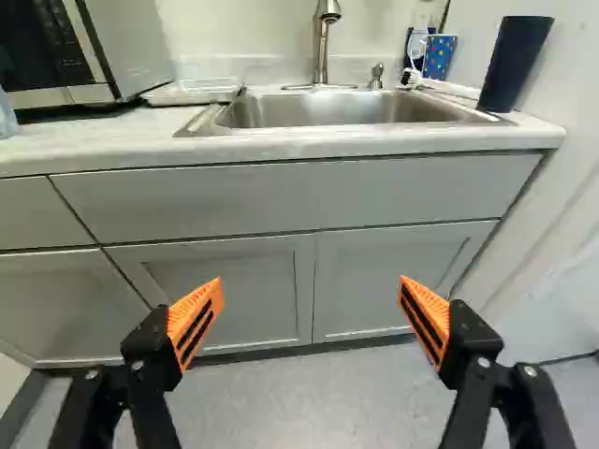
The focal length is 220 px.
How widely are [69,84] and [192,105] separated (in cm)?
23.1

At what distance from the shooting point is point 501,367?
4.16 inches

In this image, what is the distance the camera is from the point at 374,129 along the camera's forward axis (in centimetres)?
39.7

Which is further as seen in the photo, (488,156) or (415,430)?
(415,430)

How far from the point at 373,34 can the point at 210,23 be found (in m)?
0.547

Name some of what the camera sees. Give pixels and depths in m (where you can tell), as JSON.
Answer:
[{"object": "sink", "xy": [337, 109], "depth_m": 0.759}, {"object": "white tray", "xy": [192, 90]}, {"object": "counter", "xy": [281, 143], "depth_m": 0.369}, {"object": "cabinet fronts", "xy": [261, 284], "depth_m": 0.587}]

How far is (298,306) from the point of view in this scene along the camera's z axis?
0.664 m

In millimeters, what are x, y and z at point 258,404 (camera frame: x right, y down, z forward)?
(-168, 582, 752)

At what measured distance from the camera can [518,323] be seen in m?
0.585

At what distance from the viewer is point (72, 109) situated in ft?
1.638

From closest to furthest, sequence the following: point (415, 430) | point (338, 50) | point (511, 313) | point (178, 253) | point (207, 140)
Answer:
point (207, 140)
point (178, 253)
point (511, 313)
point (415, 430)
point (338, 50)

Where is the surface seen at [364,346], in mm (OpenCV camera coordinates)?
(229, 460, 904)

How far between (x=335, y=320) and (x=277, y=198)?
0.503 metres

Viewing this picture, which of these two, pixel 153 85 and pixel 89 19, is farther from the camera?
pixel 153 85

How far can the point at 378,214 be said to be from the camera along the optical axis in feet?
1.583

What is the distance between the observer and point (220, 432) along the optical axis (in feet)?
2.284

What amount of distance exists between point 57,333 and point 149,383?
89.2 cm

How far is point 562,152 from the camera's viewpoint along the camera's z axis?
0.415 m
